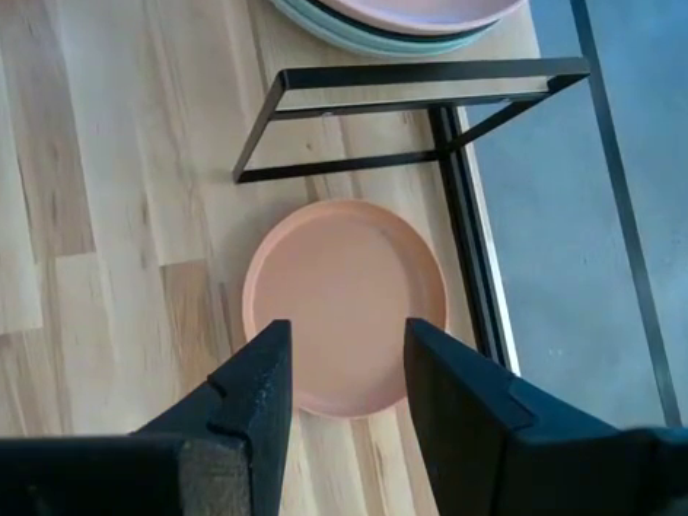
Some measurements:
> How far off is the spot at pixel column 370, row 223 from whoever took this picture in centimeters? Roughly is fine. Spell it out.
forty-four centimetres
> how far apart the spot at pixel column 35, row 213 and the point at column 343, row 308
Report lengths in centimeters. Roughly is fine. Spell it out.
twenty-six centimetres
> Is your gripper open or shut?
Your gripper is open, with a wide gap between its fingers.
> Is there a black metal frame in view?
Yes, there is.
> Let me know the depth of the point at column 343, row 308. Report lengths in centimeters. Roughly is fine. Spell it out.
forty-two centimetres
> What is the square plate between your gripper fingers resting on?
The plate between your fingers is round, not square, and it rests on a wood-patterned surface.
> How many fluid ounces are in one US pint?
16 fluid ounces
